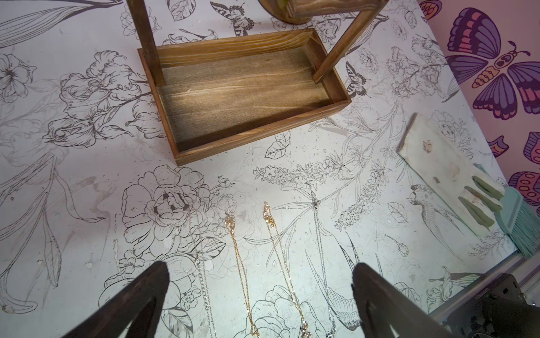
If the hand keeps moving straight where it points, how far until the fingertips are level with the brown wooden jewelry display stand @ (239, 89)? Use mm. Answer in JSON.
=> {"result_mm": 271}
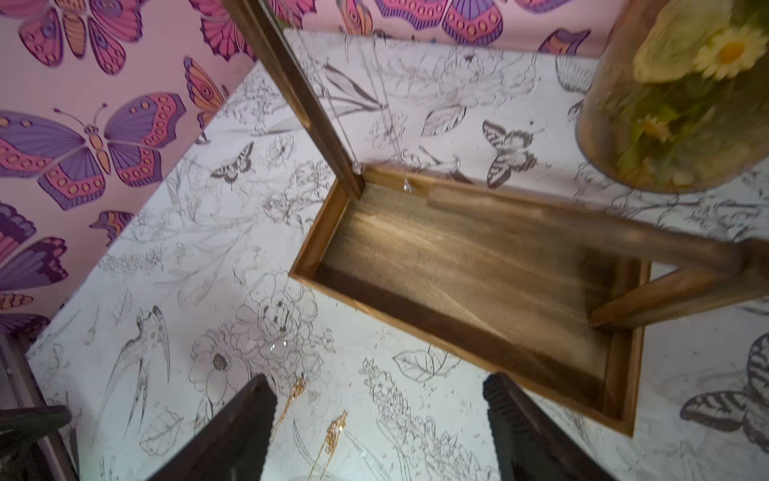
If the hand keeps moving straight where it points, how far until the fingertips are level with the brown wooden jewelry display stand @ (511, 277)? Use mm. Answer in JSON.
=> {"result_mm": 157}
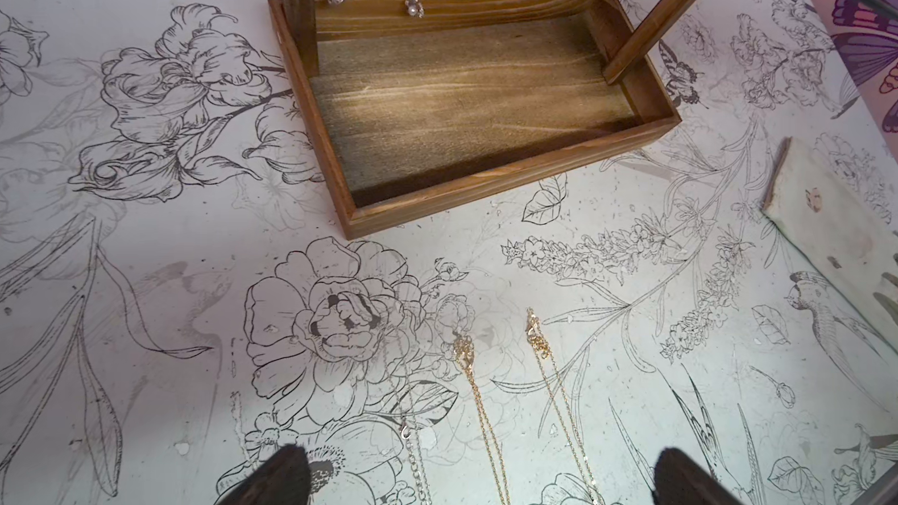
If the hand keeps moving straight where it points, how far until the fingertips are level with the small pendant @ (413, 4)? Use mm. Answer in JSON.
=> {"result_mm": 257}
